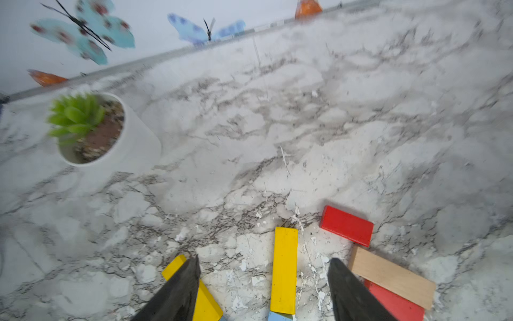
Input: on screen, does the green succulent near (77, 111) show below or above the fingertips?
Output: Above.
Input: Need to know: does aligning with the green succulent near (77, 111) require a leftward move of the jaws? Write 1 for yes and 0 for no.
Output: 1
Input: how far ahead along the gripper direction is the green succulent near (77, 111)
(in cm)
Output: 13.7 centimeters.
